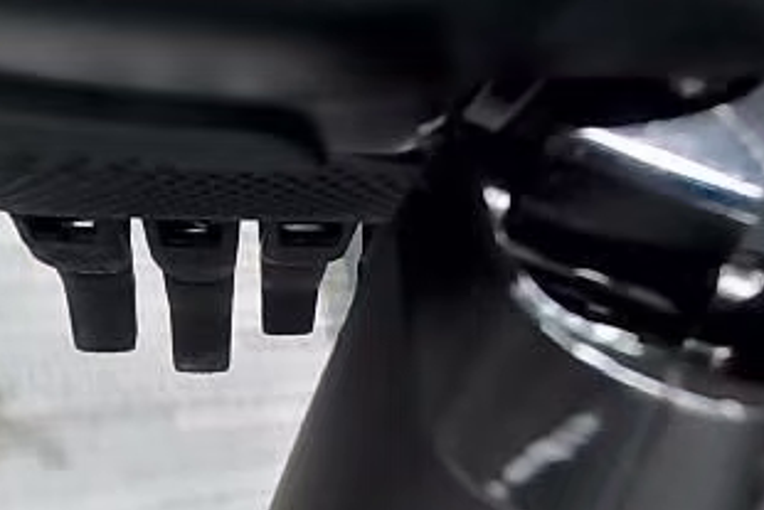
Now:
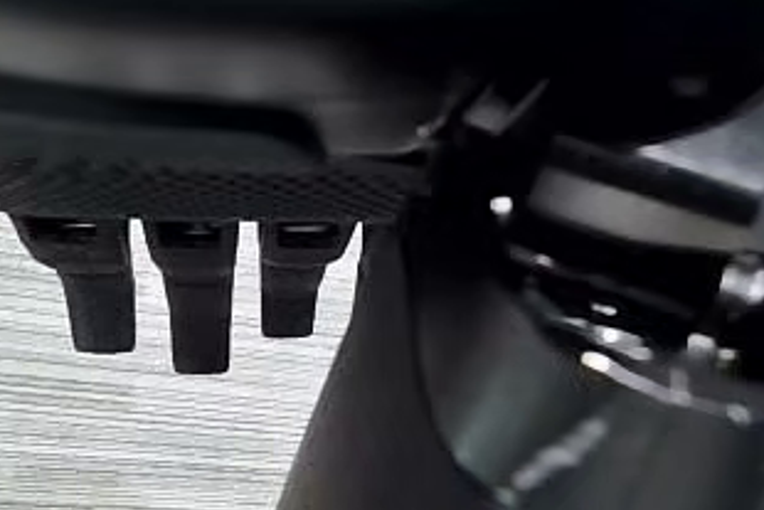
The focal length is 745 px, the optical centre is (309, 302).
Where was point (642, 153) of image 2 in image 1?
moved
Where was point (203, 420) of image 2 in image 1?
out of view
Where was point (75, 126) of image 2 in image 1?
on the gripper
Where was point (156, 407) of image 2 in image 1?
out of view
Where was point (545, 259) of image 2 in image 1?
moved
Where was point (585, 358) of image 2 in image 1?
moved
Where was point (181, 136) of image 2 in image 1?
on the gripper
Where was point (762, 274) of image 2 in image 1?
on the gripper
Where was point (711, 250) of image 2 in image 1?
on the gripper
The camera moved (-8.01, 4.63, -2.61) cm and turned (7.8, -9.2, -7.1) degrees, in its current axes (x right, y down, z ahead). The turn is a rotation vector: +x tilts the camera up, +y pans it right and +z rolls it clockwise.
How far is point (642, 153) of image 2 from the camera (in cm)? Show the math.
Match in image 1: it moved, so can't triangulate
Depth by eye ≈ 6.6 cm
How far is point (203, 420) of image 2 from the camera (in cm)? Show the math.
Match in image 1: out of view, so can't triangulate
Depth by eye ≈ 64.2 cm
